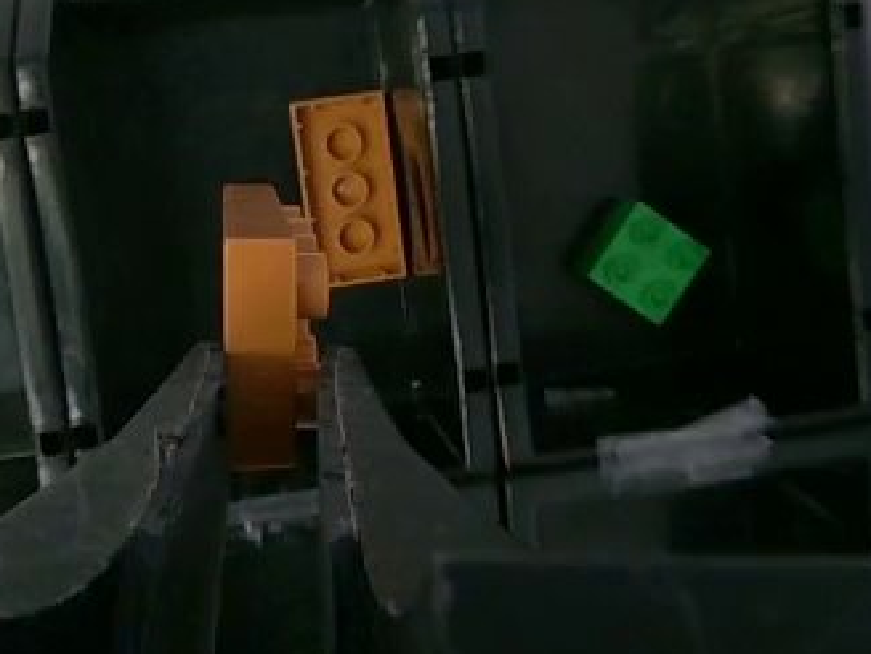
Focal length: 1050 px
the green brick at (641, 259) width, estimated (centimetres) = 4.1
the green brick at (641, 259) distance to camera (centimetres) = 36.5
depth of the orange lego at (266, 320) (centimetres) = 14.1
direct distance the green brick at (641, 259)–the orange brick at (349, 179) (centimetres) = 10.6
